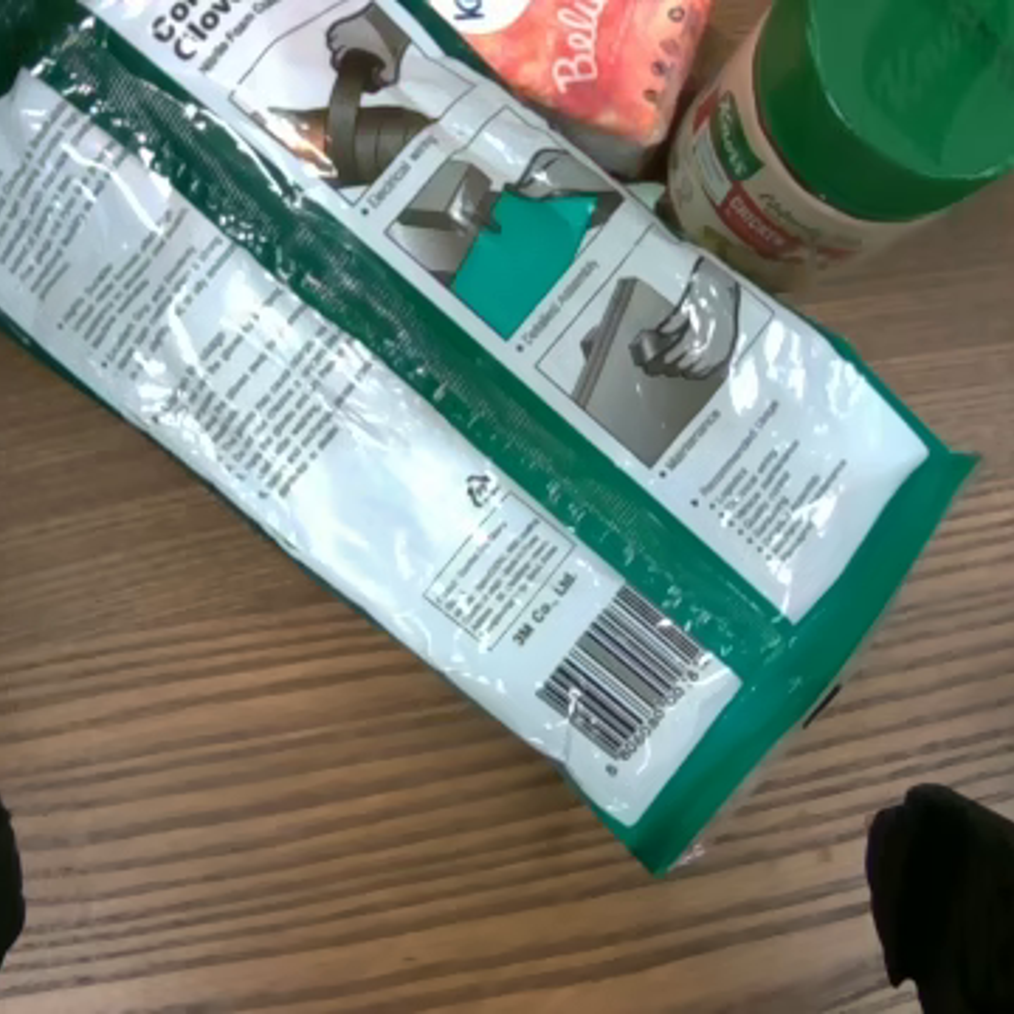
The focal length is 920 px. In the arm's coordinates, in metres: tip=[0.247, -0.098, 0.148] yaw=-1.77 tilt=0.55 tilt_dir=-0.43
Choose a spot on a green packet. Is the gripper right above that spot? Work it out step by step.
Green packet: at (604, 477)
Spot straight below the gripper: (376, 673)
Error right in the picture ≈ 0.053 m
Error up in the picture ≈ 0.051 m
Picture right, in the arm's axes = (cos(yaw), sin(yaw)) = (cos(-1.77), sin(-1.77)) = (-0.198, -0.980)
Picture up, in the arm's axes = (-sin(yaw), cos(yaw)) = (0.980, -0.198)
Move = error right · picture right + error up · picture up = 0.053 · (-0.198, -0.980) + 0.051 · (0.980, -0.198) = (0.039, -0.062) m
New position = tip + move = (0.247, -0.098) + (0.039, -0.062) = (0.286, -0.160) m
Distance to move = √(0.039² + (-0.062)²) = 0.073 m
Lined up (within 0.02 m)? 0.073 ≥ 0.02, so no
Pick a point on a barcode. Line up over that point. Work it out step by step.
Barcode: at (635, 660)
Spot straight below the gripper: (376, 673)
Error right in the picture ≈ 0.063 m
Error up in the picture ≈ 0.006 m
Picture right, in the arm's axes = (cos(yaw), sin(yaw)) = (cos(-1.77), sin(-1.77)) = (-0.198, -0.980)
Picture up, in the arm's axes = (-sin(yaw), cos(yaw)) = (0.980, -0.198)
Move = error right · picture right + error up · picture up = 0.063 · (-0.198, -0.980) + 0.006 · (0.980, -0.198) = (-0.007, -0.063) m
New position = tip + move = (0.247, -0.098) + (-0.007, -0.063) = (0.240, -0.161) m
Distance to move = √((-0.007)² + (-0.063)²) = 0.063 m
Lined up already (within 0.02 m)? 0.063 ≥ 0.02, so no
